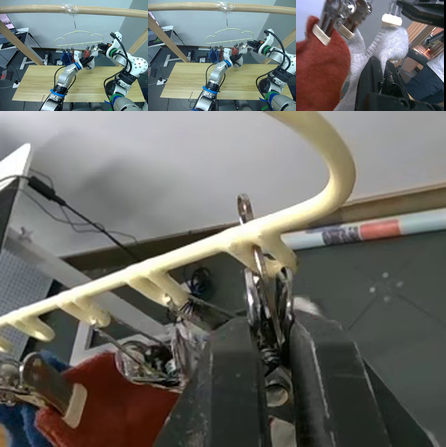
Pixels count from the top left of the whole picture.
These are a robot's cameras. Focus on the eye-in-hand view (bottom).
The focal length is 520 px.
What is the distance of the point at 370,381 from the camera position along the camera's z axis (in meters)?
0.072

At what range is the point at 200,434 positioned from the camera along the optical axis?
0.065m

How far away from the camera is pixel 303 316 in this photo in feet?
0.299

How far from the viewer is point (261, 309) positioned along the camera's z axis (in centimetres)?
9.6

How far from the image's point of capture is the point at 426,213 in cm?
111.7

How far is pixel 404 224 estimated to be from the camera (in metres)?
1.138

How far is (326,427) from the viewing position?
2.58 inches

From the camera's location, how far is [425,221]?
111.1 centimetres

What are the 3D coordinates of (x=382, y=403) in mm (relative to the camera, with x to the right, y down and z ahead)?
(21, 17, 69)
